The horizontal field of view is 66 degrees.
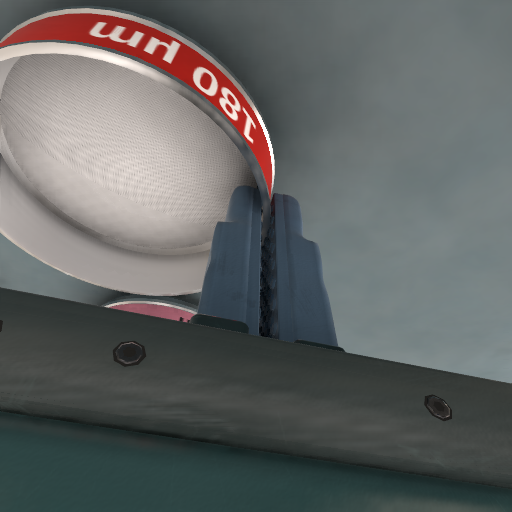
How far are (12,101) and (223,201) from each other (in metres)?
0.08

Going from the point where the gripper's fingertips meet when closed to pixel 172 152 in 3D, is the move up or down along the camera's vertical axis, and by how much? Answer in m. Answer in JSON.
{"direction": "up", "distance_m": 0.021}

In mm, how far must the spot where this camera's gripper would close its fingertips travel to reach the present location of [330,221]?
52

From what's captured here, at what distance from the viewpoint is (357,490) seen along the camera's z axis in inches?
1.96

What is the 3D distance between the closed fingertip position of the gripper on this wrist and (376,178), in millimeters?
55

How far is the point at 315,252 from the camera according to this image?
11.8 cm

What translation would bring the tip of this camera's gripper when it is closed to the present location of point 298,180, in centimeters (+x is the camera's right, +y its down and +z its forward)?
(1.7, -1.7, 2.2)

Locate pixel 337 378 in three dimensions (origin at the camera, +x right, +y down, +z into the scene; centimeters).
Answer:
(1.3, 2.0, 6.4)

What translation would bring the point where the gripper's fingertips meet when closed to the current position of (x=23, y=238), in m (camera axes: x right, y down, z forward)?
(-0.095, 0.010, 0.004)

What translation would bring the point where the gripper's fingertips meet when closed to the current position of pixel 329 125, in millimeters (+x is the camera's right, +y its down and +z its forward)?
(26, -34, 0)

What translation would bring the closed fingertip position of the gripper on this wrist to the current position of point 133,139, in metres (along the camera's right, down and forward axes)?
(-0.046, -0.025, -0.013)

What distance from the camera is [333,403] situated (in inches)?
2.37

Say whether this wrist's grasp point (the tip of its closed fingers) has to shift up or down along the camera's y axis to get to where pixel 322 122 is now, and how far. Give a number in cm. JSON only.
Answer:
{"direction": "up", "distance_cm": 3.5}

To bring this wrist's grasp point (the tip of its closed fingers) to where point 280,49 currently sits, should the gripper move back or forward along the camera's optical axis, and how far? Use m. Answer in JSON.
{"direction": "back", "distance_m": 0.020}

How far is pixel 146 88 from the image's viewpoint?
0.12m

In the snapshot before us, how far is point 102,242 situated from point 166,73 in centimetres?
10.6

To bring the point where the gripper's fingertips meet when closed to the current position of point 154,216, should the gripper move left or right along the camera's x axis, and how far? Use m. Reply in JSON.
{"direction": "left", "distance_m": 0.046}

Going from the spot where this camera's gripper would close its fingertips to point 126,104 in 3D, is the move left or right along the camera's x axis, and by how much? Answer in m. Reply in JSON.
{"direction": "left", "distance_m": 0.045}

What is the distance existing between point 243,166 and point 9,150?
0.09 meters

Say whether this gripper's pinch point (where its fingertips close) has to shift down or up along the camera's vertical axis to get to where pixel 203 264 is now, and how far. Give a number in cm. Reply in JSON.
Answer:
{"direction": "down", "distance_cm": 2.0}
